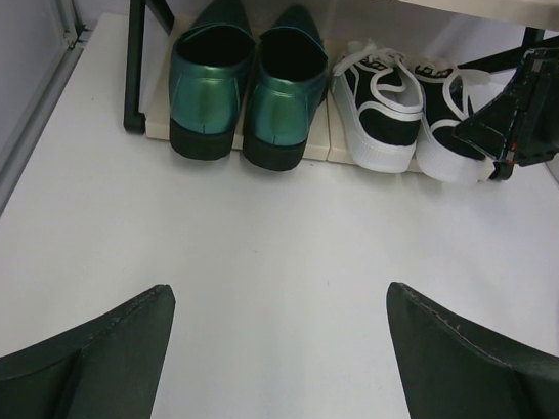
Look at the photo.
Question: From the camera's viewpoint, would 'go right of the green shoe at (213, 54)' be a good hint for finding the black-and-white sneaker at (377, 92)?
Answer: yes

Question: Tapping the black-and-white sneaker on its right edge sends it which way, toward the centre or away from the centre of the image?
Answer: toward the centre

